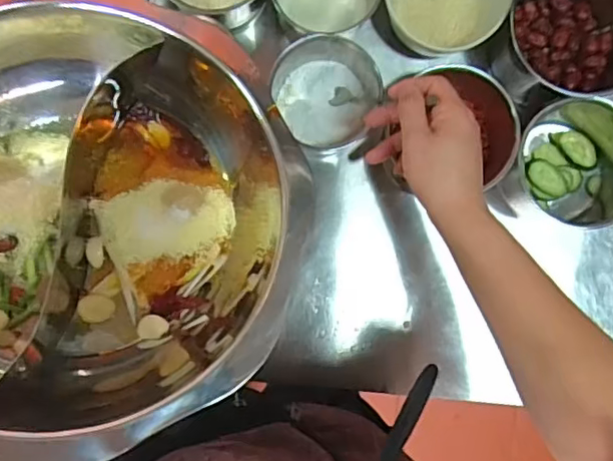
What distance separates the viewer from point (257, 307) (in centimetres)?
44.2

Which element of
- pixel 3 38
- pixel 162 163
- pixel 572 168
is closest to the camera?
pixel 3 38

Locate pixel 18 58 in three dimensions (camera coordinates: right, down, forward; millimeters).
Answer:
(-246, -147, 502)

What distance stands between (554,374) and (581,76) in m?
0.397

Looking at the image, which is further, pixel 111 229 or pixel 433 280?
pixel 433 280

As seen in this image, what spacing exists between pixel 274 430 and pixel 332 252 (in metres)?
0.244

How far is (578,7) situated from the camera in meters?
0.671

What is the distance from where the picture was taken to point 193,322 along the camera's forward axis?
1.671 ft

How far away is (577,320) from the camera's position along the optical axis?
0.437 meters

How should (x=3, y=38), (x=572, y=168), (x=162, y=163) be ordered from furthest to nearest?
1. (x=572, y=168)
2. (x=162, y=163)
3. (x=3, y=38)

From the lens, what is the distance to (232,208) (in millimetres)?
534

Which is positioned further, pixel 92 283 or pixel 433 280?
pixel 433 280

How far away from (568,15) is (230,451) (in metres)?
0.595

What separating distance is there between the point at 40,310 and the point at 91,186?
0.115 meters

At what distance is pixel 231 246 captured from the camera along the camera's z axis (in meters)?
0.525

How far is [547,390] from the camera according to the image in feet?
1.445

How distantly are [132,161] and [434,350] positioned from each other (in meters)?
0.395

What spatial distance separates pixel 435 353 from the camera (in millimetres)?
683

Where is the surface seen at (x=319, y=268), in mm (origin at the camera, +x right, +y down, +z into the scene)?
(15, 44, 686)

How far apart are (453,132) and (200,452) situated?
0.328 meters

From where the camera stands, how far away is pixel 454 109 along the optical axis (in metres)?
0.512

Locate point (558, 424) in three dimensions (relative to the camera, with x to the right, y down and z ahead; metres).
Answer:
(0.186, 0.143, 0.434)

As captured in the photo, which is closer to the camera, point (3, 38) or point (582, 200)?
point (3, 38)
